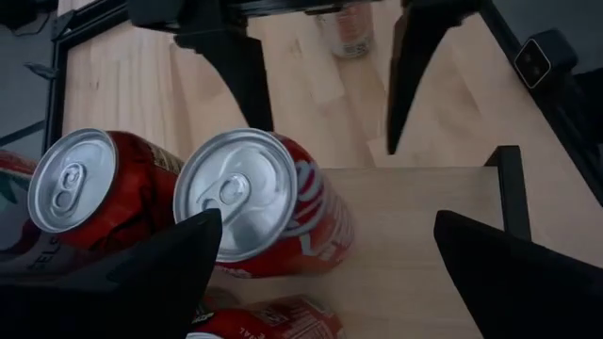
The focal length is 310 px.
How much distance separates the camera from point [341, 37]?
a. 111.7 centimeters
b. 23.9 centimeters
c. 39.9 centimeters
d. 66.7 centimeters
c
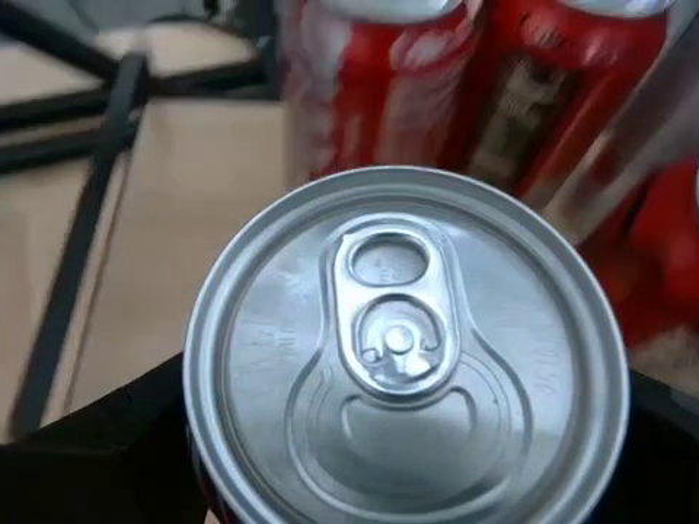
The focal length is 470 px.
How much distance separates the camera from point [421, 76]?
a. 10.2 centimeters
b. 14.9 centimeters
b
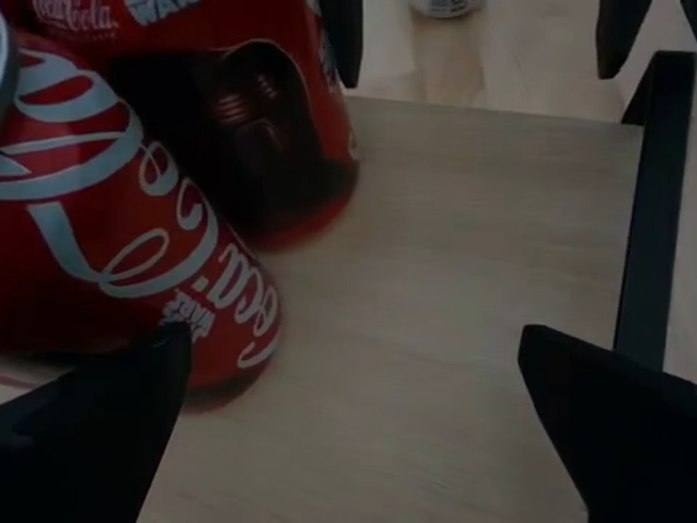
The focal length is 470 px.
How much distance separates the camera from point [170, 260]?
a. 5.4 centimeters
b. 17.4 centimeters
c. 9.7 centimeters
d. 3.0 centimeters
c
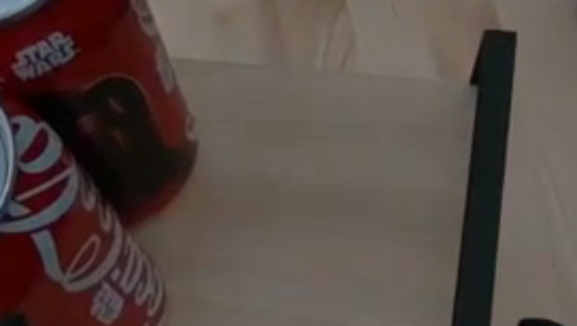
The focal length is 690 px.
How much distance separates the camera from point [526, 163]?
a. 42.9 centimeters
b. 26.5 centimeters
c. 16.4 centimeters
a
